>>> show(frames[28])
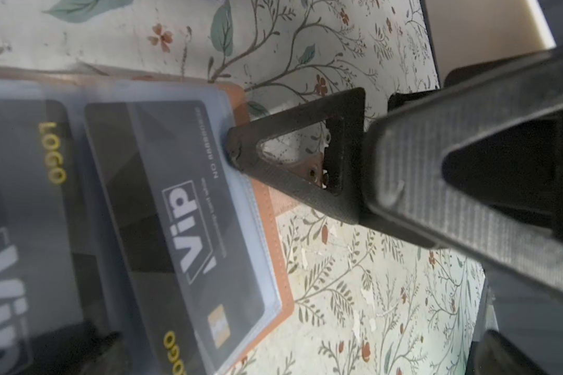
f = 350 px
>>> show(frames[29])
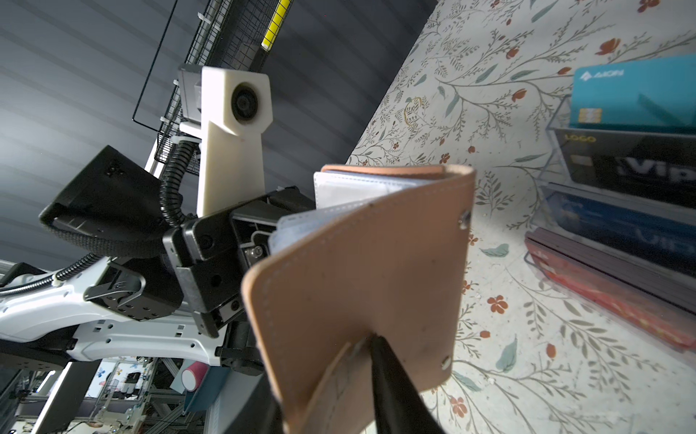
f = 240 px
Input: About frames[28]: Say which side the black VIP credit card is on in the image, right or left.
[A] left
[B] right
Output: A
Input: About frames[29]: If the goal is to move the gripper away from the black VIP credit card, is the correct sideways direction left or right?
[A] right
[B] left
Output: B
